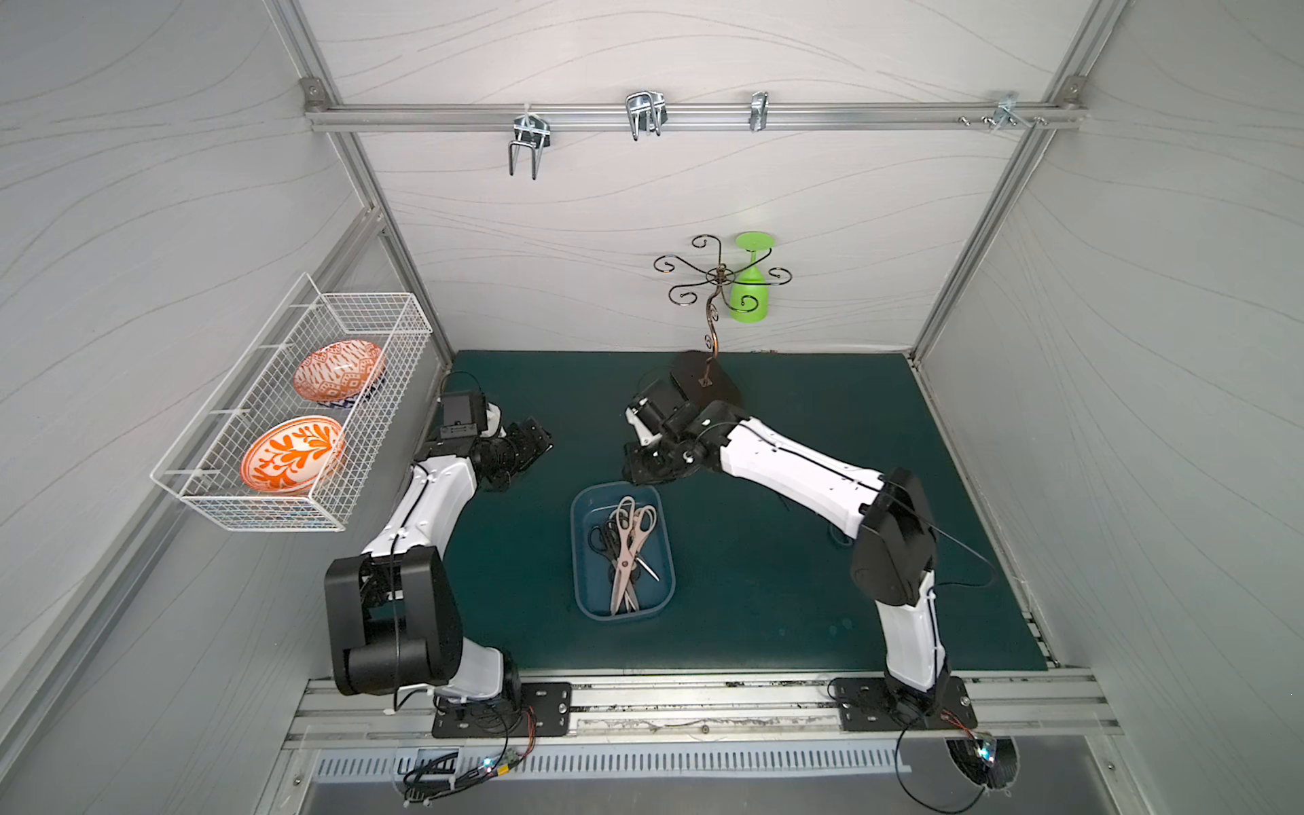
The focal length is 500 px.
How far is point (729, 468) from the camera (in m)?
0.607
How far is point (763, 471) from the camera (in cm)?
57.5
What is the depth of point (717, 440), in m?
0.601
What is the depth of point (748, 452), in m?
0.581
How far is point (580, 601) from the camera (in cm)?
79.5
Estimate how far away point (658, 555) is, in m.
0.902
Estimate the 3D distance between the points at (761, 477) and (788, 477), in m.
0.039
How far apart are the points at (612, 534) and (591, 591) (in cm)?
10.7
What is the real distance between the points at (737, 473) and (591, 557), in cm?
41.2
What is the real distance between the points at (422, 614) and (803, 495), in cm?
39.3
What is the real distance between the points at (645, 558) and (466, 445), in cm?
40.4
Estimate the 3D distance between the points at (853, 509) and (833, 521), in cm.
3.7
